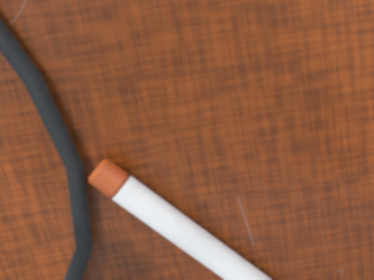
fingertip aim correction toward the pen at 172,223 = 0.010 meters to the left / 0.011 meters down
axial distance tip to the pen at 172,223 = 0.020 meters
